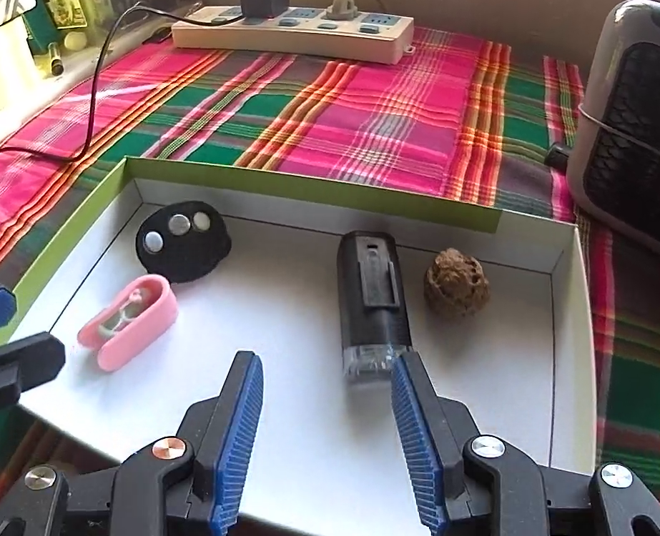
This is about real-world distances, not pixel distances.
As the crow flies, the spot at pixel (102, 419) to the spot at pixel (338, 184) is 15.0 cm.
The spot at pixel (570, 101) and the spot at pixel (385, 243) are 26.6 cm apart.
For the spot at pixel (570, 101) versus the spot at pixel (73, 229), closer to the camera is the spot at pixel (73, 229).
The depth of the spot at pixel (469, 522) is 6.6 cm.
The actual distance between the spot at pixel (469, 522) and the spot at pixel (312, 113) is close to 28.6 cm.
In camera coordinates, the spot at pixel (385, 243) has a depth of 19.4 cm.
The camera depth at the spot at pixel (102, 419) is 16.3 cm.
